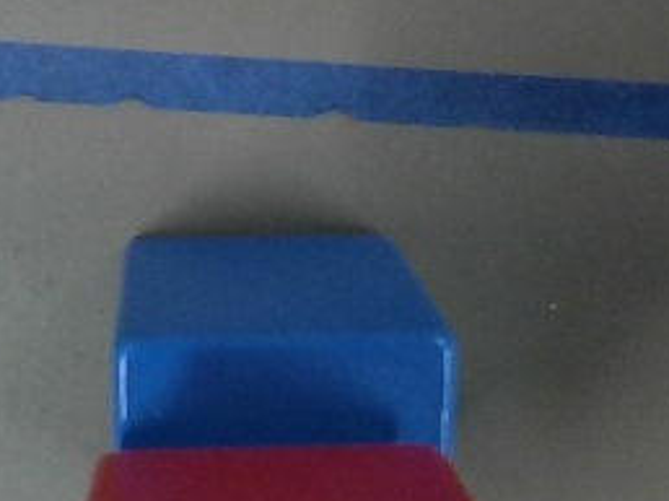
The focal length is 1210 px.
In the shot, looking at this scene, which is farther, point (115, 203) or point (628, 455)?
point (628, 455)

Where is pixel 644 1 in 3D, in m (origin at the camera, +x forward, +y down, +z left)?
(0.212, -0.042, -0.052)

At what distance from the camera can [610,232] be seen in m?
0.224

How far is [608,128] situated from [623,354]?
0.043 metres

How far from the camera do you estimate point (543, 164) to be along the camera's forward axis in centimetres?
21.8

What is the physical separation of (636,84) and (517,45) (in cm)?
2.2

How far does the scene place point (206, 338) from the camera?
170 millimetres

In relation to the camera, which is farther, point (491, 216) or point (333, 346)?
point (491, 216)

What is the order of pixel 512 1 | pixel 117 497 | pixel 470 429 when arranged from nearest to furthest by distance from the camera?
pixel 117 497 → pixel 512 1 → pixel 470 429

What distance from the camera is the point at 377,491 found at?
158 millimetres

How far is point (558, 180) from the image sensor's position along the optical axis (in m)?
0.219

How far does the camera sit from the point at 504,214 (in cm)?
22.0

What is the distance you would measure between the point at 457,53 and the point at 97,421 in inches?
3.66

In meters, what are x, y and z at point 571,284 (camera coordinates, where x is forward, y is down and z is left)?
(0.226, 0.006, -0.043)

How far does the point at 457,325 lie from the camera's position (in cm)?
22.5

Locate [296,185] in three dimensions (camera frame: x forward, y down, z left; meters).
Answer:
(0.213, -0.011, 0.007)

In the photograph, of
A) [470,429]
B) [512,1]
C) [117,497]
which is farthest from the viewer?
[470,429]

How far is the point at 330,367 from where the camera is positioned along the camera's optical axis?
17.2cm

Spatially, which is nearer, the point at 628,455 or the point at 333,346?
the point at 333,346

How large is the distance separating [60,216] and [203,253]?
0.027m

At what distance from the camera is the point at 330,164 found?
0.213 metres

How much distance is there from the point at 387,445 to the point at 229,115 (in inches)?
2.61
